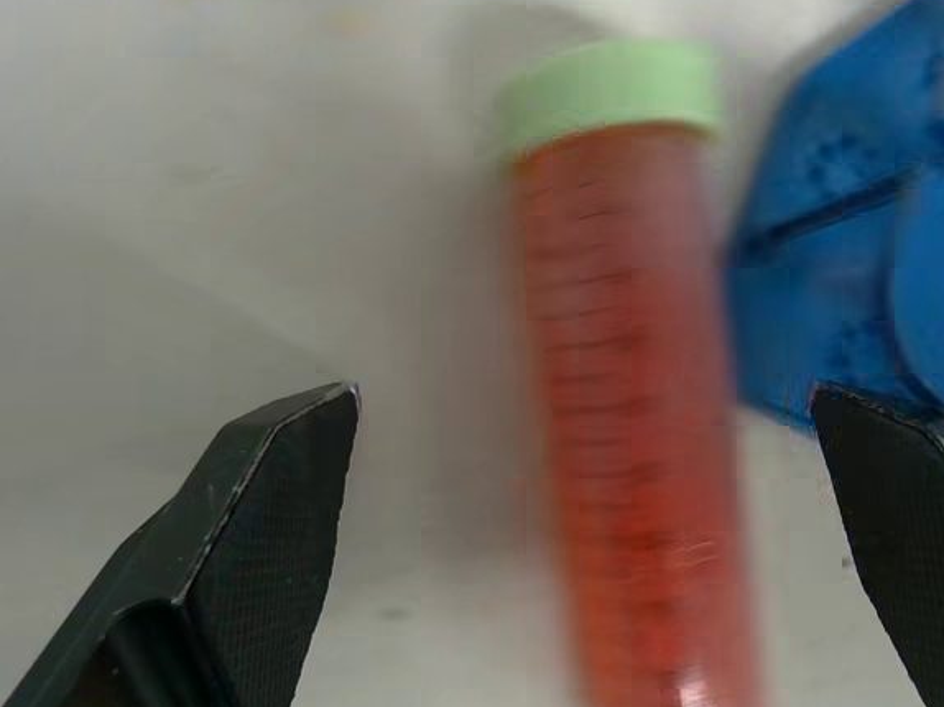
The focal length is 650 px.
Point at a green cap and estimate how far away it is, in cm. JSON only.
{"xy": [612, 89], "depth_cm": 9.5}
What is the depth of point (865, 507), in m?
0.08
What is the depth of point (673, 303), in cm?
9.7
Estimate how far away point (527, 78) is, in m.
0.10
